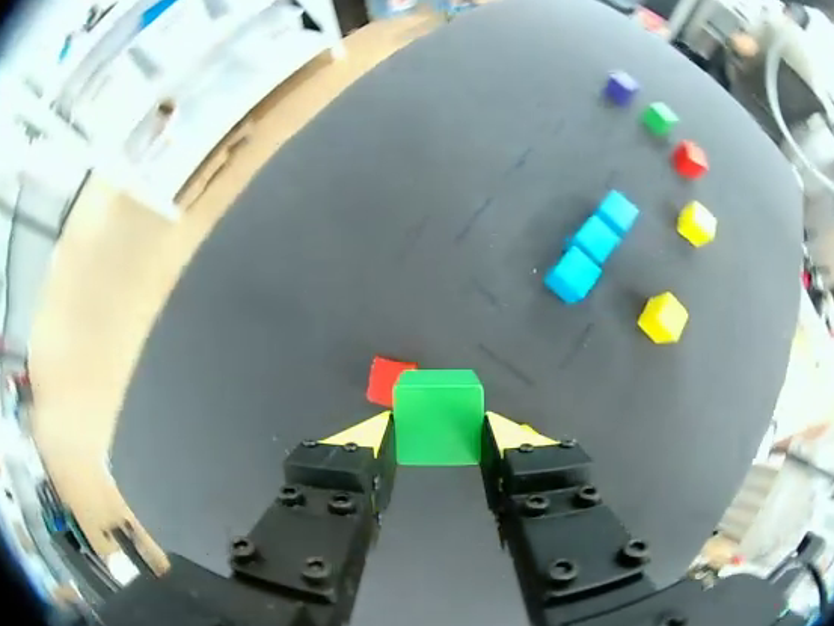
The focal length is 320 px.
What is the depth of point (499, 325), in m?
0.247
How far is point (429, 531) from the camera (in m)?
0.213
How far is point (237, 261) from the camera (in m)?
0.263
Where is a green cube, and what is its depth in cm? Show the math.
Position in the image: (438, 414)
Edge pixels: (392, 418), (483, 418)
Span in the image = 483 - 392 = 91 px
True span ≈ 3.1 cm
Depth = focal length * true span / span in the image = 320 * 3.1 / 91 = 10.9 cm
